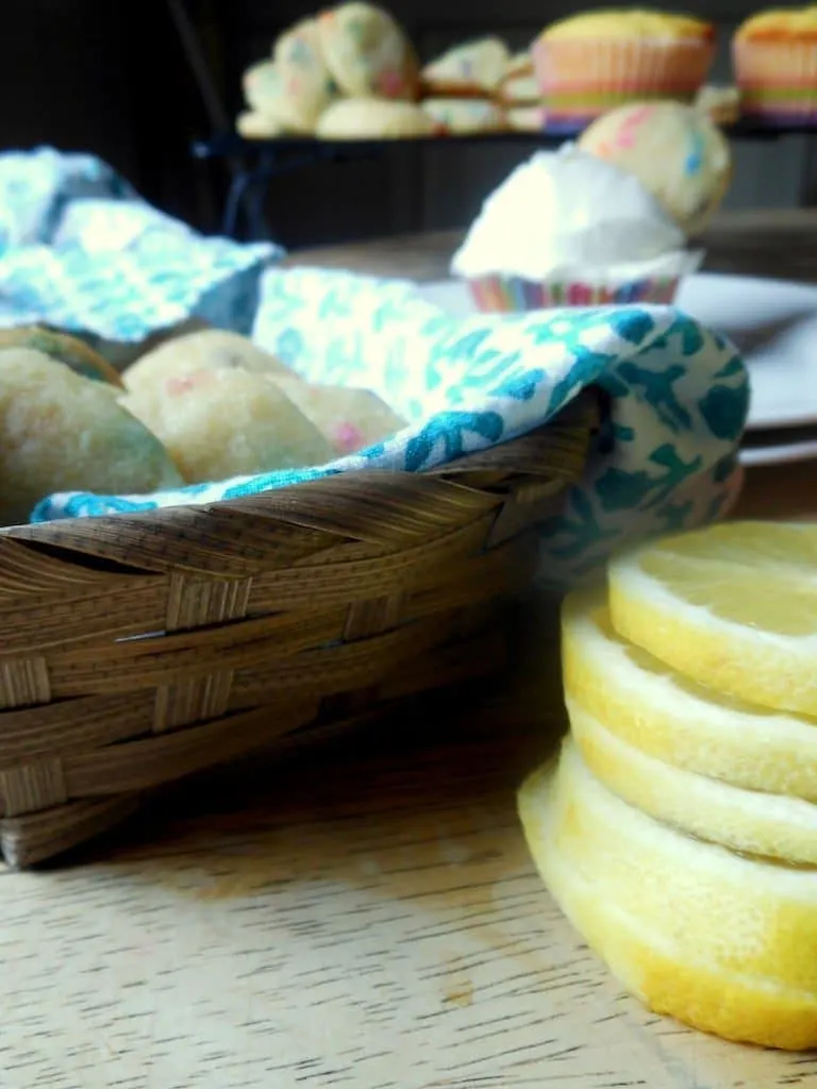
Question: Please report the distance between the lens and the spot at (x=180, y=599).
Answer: 13.7 inches

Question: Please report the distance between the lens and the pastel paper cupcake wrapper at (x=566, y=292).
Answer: 22.1 inches

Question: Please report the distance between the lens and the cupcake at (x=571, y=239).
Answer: 21.9 inches

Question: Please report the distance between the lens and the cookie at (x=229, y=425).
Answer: 15.7 inches

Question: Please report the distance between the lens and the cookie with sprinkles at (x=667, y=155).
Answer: 24.1 inches

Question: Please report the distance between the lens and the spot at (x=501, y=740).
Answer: 15.5 inches

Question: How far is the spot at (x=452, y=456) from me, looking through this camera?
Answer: 14.4 inches

